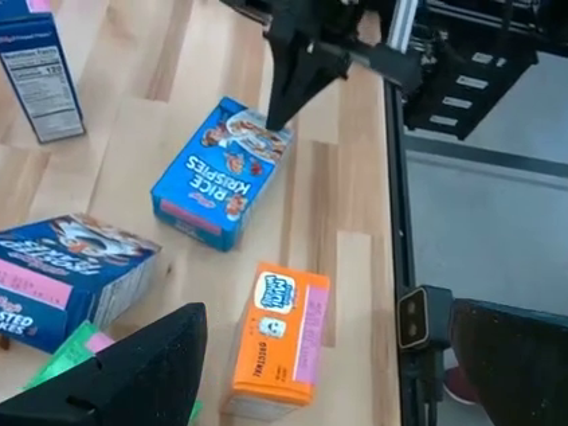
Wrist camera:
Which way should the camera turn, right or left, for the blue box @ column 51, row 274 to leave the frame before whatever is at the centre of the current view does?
right
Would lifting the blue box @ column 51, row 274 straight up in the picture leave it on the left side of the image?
yes
